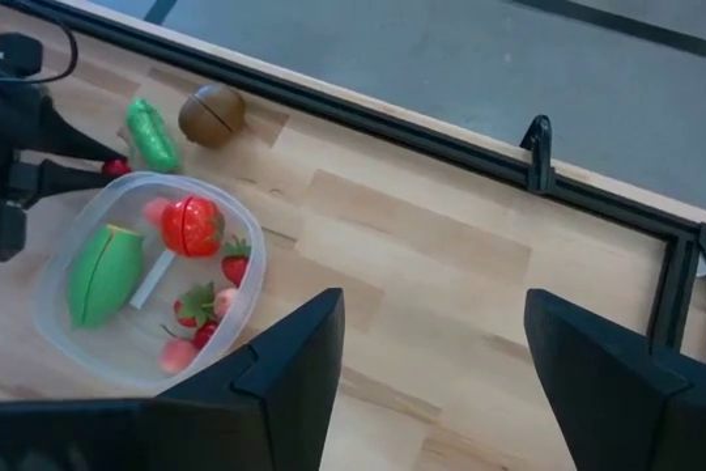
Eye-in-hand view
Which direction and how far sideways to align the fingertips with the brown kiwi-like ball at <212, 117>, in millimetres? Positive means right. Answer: -194
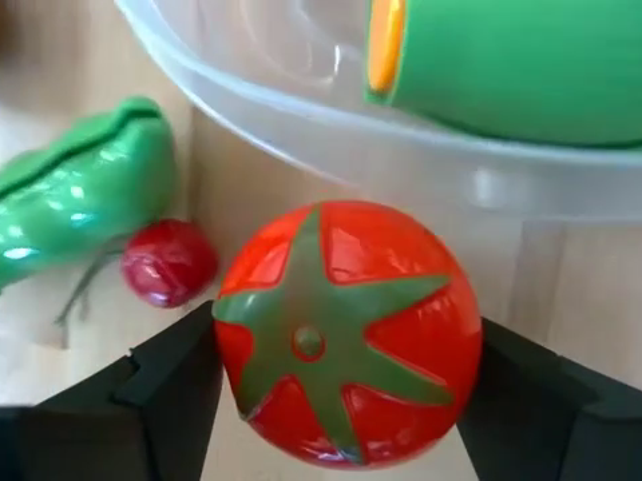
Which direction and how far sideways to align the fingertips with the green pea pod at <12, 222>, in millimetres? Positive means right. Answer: -81
